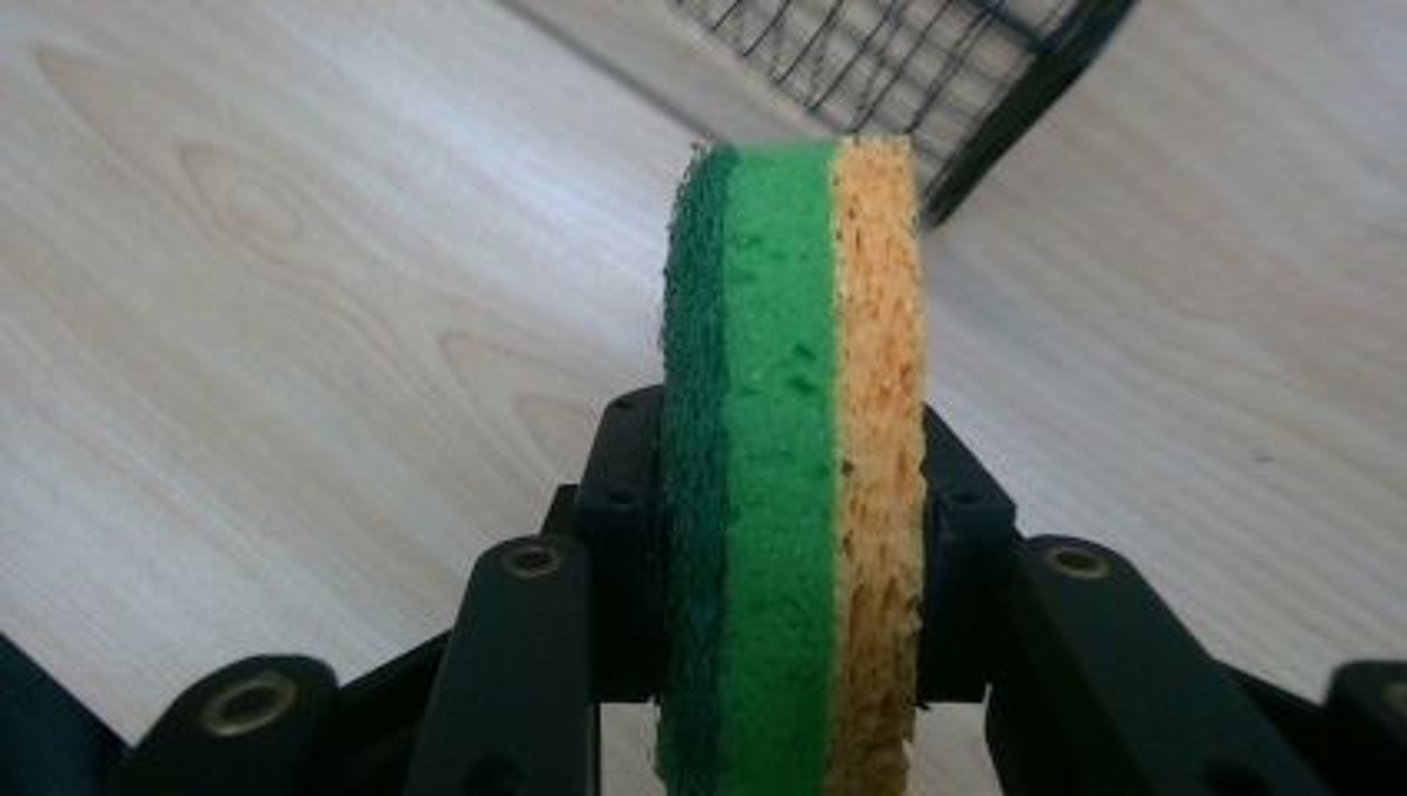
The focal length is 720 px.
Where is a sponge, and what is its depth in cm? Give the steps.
Position in the image: (794, 323)
Edges: (664, 466), (916, 468)
Span in the image = sqrt((916 - 664)^2 + (468 - 466)^2) = 252 px
True span ≈ 2.6 cm
Distance from the camera = focal length * true span / span in the image = 720 * 2.6 / 252 = 7.4 cm
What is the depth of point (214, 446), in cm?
19.9
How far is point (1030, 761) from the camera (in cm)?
6.5
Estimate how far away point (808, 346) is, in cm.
7.1
